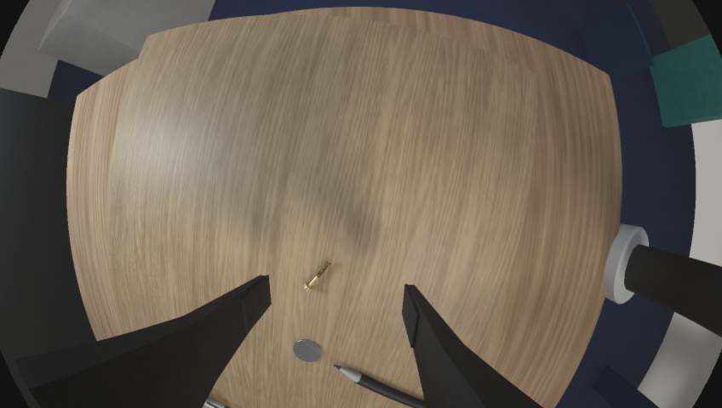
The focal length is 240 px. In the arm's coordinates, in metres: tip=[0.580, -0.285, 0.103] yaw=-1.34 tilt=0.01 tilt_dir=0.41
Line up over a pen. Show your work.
Pen: at (382, 388)
Going straight down, the gripper lands at: (344, 263)
Offset right in the image: about 0.034 m
Offset up in the image: about -0.111 m
Image right, in the arm's axes = (cos(yaw), sin(yaw)) = (cos(-1.34), sin(-1.34)) = (0.229, -0.973)
Image up, in the arm's axes = (-sin(yaw), cos(yaw)) = (0.973, 0.229)
Move = offset right * image right + offset up * image up = 0.034 * (0.229, -0.973) + (-0.111) * (0.973, 0.229) = (-0.100, -0.059) m
Goal = tip + move = (0.580, -0.285) + (-0.100, -0.059) = (0.480, -0.344) m
Length of the move = sqrt((-0.100)^2 + (-0.059)^2) = 0.116 m
Lined up to begin with (within 0.02 m)? 0.116 >= 0.02, so no
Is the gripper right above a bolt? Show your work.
Bolt: at (316, 278)
Going straight down, the gripper lands at: (344, 263)
Offset right in the image: about -0.019 m
Offset up in the image: about -0.011 m
Image right, in the arm's axes = (cos(yaw), sin(yaw)) = (cos(-1.34), sin(-1.34)) = (0.229, -0.973)
Image up, in the arm's axes = (-sin(yaw), cos(yaw)) = (0.973, 0.229)
Move = offset right * image right + offset up * image up = -0.019 * (0.229, -0.973) + (-0.011) * (0.973, 0.229) = (-0.015, 0.016) m
Goal = tip + move = (0.580, -0.285) + (-0.015, 0.016) = (0.565, -0.269) m
Length of the move = sqrt((-0.015)^2 + 0.016^2) = 0.022 m
Lined up (within 0.02 m)? 0.022 >= 0.02, so no
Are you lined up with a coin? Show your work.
Coin: at (307, 350)
Going straight down, the gripper lands at: (344, 263)
Offset right in the image: about -0.028 m
Offset up in the image: about -0.078 m
Image right, in the arm's axes = (cos(yaw), sin(yaw)) = (cos(-1.34), sin(-1.34)) = (0.229, -0.973)
Image up, in the arm's axes = (-sin(yaw), cos(yaw)) = (0.973, 0.229)
Move = offset right * image right + offset up * image up = -0.028 * (0.229, -0.973) + (-0.078) * (0.973, 0.229) = (-0.082, 0.009) m
Goal = tip + move = (0.580, -0.285) + (-0.082, 0.009) = (0.498, -0.276) m
Length of the move = sqrt((-0.082)^2 + 0.009^2) = 0.082 m
Lined up (within 0.02 m)? 0.082 >= 0.02, so no
